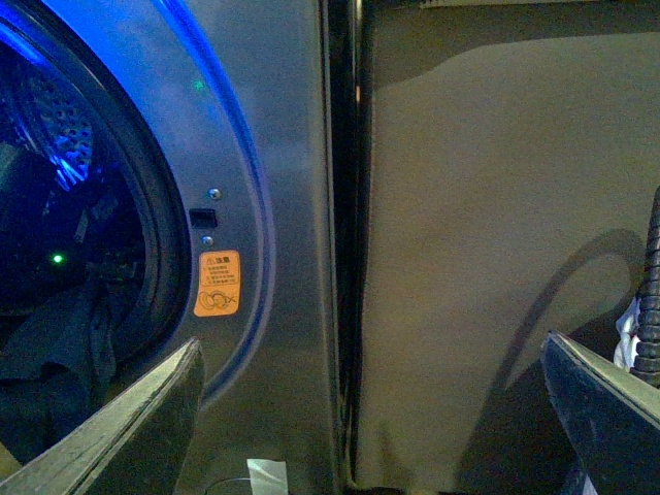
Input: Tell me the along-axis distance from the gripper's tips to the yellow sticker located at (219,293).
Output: About 188 mm
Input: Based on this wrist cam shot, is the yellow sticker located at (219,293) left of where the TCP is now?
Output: Yes
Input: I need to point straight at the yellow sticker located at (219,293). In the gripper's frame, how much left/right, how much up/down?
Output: Left 96 mm and down 120 mm
